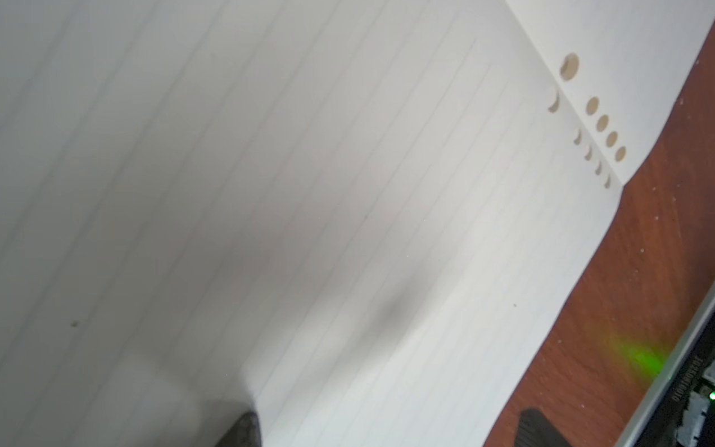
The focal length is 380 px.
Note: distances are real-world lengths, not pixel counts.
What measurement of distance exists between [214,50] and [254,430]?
0.08 metres

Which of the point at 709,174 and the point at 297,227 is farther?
the point at 709,174

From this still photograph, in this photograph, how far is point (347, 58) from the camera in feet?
0.28

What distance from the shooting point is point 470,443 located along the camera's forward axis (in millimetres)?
146

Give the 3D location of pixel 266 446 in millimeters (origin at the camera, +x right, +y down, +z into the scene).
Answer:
(-23, 54, 104)

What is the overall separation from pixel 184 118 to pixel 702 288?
29.1 cm

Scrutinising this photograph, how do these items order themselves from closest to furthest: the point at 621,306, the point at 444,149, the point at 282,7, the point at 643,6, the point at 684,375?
the point at 282,7 → the point at 444,149 → the point at 643,6 → the point at 621,306 → the point at 684,375

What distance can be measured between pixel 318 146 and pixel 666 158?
16.8cm

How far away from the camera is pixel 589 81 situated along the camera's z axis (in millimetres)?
122

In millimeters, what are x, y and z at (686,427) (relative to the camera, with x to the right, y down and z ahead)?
(204, 118, 218)

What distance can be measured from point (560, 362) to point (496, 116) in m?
0.11

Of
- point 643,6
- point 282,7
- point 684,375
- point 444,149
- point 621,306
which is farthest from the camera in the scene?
point 684,375

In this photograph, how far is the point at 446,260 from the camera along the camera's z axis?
115mm

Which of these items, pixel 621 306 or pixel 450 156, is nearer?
pixel 450 156

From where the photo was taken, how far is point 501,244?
0.406 feet

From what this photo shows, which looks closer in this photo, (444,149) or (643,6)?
(444,149)

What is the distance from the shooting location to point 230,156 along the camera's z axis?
3.17 inches

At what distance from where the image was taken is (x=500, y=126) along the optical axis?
11.0cm

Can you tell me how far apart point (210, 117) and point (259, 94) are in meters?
0.01

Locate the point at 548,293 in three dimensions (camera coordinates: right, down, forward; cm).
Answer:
(7.6, 2.6, 14.4)

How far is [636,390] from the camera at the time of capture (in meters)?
0.20

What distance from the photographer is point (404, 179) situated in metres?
0.10

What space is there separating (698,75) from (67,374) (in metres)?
0.24
